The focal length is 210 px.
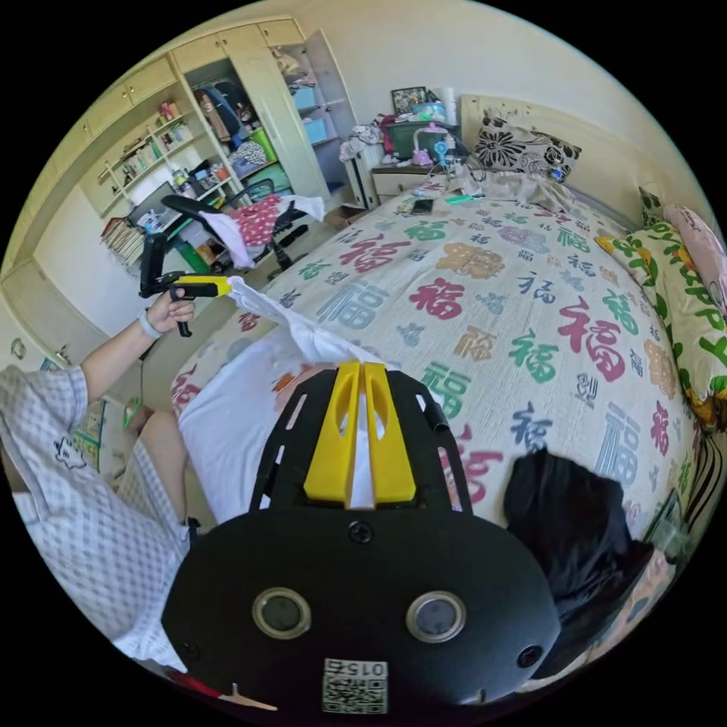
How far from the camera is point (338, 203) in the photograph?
1.820m

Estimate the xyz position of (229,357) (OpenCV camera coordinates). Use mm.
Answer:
(-374, -28, 518)

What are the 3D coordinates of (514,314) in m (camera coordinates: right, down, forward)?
(0.316, -0.112, 0.373)

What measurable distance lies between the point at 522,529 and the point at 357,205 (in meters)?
2.187

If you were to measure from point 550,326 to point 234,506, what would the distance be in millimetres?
744

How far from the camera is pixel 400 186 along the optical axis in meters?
1.132

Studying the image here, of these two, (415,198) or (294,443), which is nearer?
(294,443)

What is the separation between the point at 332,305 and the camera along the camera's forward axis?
505 millimetres

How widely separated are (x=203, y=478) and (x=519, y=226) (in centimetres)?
122.0

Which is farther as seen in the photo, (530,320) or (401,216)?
(401,216)

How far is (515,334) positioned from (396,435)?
405 mm

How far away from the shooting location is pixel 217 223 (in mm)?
675

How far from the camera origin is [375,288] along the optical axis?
0.499 meters

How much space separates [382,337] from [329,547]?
0.404 meters

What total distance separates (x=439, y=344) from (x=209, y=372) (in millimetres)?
595

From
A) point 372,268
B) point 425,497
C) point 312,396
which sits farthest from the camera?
point 372,268

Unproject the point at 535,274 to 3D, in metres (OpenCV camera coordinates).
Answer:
(0.446, -0.243, 0.416)

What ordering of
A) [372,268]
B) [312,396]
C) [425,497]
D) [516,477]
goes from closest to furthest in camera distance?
[425,497] < [312,396] < [516,477] < [372,268]

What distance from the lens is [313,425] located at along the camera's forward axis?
0.079 meters

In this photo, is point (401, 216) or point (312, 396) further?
point (401, 216)

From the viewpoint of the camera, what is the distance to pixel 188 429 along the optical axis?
42.9 cm

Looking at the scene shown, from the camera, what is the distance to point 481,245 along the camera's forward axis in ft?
1.687

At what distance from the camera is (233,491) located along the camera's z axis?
339 millimetres
